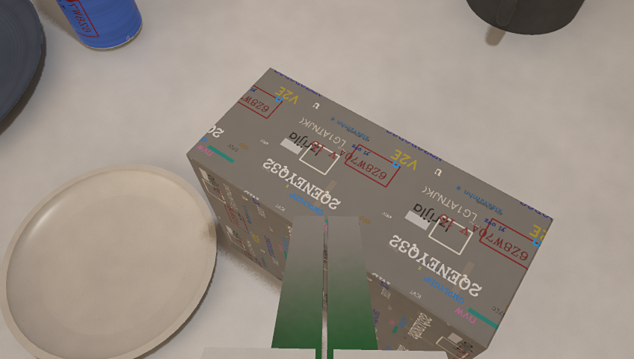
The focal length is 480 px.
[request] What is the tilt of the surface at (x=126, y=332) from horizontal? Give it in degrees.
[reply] ~14 deg.
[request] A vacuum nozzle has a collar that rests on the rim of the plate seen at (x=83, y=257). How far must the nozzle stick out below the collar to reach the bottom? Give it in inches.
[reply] ~0.3 inches.
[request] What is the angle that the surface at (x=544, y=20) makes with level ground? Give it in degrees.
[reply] ~89 deg.
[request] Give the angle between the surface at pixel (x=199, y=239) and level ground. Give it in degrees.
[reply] ~20 deg.
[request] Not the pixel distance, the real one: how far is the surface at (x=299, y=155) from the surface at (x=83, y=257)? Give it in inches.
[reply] ~7.0 inches.
